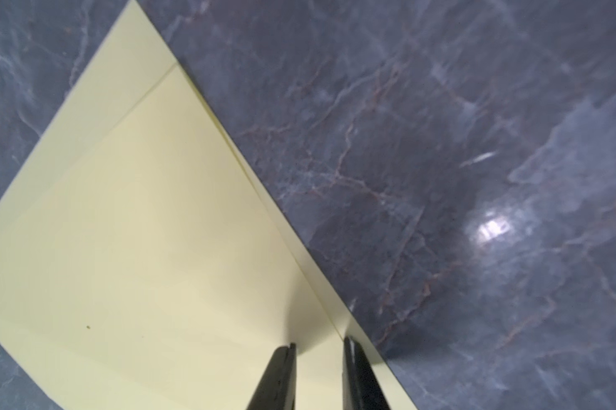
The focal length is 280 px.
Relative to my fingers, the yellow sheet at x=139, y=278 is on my left.
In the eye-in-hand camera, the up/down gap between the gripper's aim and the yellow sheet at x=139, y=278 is 1.6 cm up.
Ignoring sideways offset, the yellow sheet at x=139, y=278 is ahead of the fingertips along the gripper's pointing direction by 2.4 cm.
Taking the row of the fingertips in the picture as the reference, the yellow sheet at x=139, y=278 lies above it.
